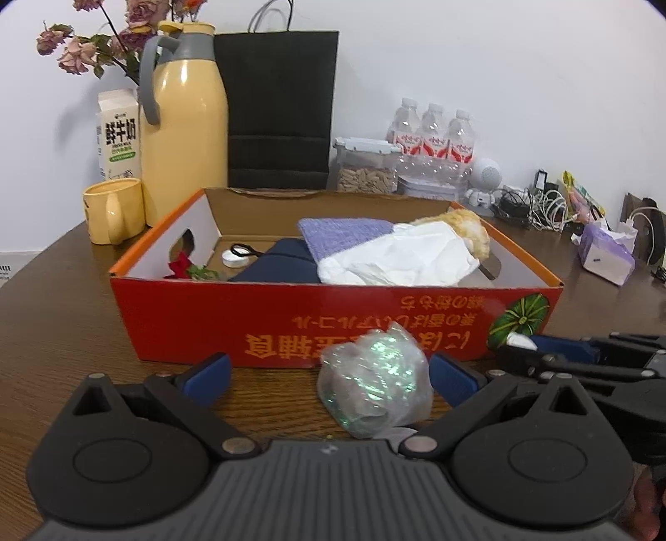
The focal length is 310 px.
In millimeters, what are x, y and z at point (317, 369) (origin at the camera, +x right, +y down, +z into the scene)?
(-9, 63, 207)

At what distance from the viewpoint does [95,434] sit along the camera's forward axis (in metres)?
0.050

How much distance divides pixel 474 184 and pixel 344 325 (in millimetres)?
598

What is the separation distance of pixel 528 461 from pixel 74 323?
0.319 m

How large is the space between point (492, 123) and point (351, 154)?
15.45 inches

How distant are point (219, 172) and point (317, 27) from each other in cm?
38.3

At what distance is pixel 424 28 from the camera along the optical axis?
48.3 centimetres

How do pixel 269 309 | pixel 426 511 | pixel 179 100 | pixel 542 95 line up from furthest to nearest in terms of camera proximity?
pixel 542 95
pixel 179 100
pixel 269 309
pixel 426 511

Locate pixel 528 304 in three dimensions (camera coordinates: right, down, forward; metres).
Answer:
(0.146, 0.020, 0.195)

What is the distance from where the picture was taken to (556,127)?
0.593 metres

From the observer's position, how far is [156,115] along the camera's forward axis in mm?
315

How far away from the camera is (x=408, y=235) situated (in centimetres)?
23.9

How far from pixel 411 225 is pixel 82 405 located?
0.245 m

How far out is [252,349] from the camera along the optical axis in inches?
7.45

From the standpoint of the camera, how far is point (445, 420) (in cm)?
6.9

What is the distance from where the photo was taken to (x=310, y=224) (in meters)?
0.278

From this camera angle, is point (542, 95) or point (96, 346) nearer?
point (96, 346)

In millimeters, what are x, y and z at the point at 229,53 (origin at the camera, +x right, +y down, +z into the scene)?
(-177, -394, 417)

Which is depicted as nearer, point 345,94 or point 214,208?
point 214,208

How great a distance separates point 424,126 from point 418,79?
4.35 inches

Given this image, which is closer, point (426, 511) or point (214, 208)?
point (426, 511)

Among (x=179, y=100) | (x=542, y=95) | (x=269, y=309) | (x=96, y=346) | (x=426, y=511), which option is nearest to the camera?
(x=426, y=511)

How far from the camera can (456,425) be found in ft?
0.218
